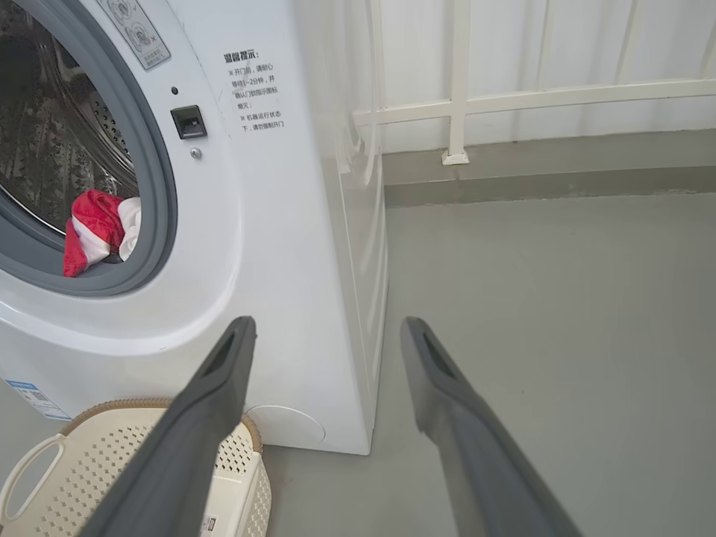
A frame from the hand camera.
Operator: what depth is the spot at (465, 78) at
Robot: The spot at (465, 78) sits about 107.6 centimetres away.
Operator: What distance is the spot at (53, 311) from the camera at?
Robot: Close to 41.8 centimetres.
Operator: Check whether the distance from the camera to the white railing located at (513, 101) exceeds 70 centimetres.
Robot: yes
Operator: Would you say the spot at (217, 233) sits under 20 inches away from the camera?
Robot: yes
